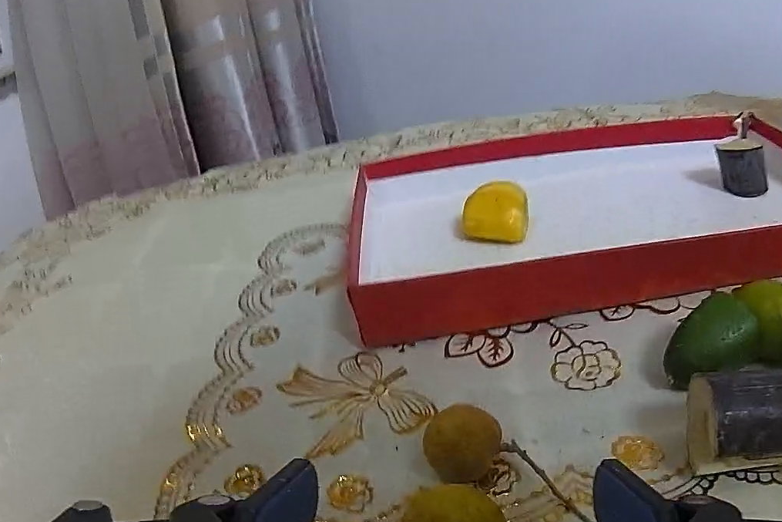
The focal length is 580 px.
(1) Determine whether the yellow chunk at (497, 209) is narrower than 7 centimeters. True or false?
Solution: True
(2) The red tray at (415, 279) or the thin twig at (509, 446): which one is nearer the camera?
Solution: The thin twig
